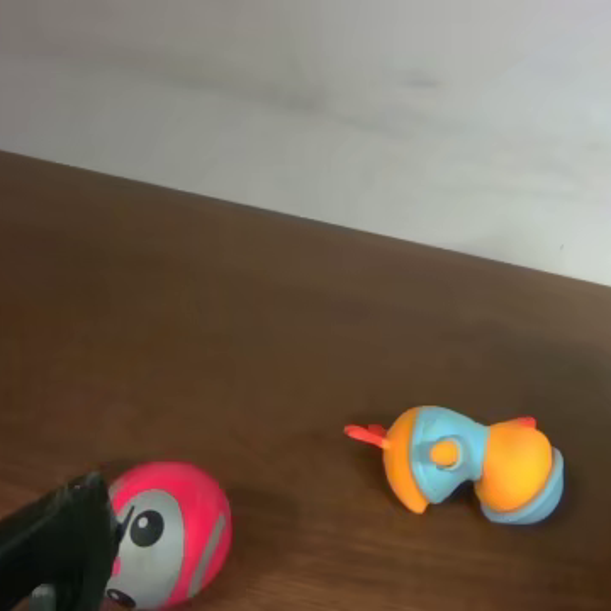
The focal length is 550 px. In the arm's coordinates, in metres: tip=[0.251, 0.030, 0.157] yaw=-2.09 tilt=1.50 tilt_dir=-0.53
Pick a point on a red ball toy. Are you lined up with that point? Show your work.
Red ball toy: at (167, 530)
Spot straight below the gripper: below the image
Gap right in the image ≈ -0.061 m
Gap up in the image ≈ 0.072 m
Image right, in the arm's axes = (cos(yaw), sin(yaw)) = (cos(-2.09), sin(-2.09)) = (-0.496, -0.868)
Image up, in the arm's axes = (-sin(yaw), cos(yaw)) = (0.868, -0.496)
Move = gap right × image right + gap up × image up = -0.061 × (-0.496, -0.868) + 0.072 × (0.868, -0.496) = (0.093, 0.017) m
New position = tip + move = (0.251, 0.030) + (0.093, 0.017) = (0.344, 0.047) m
Length of the move = √(0.093² + 0.017²) = 0.095 m
Lined up (within 0.02 m)? 0.095 ≥ 0.02, so no
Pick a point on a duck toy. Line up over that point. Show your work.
Duck toy: at (459, 464)
Spot straight below the gripper: below the image
Gap right in the image ≈ 0.064 m
Gap up in the image ≈ 0.139 m
Image right, in the arm's axes = (cos(yaw), sin(yaw)) = (cos(-2.09), sin(-2.09)) = (-0.496, -0.868)
Image up, in the arm's axes = (-sin(yaw), cos(yaw)) = (0.868, -0.496)
Move = gap right × image right + gap up × image up = 0.064 × (-0.496, -0.868) + 0.139 × (0.868, -0.496) = (0.089, -0.124) m
New position = tip + move = (0.251, 0.030) + (0.089, -0.124) = (0.340, -0.094) m
Length of the move = √(0.089² + (-0.124)²) = 0.153 m
Lined up already (within 0.02 m)? 0.153 ≥ 0.02, so no
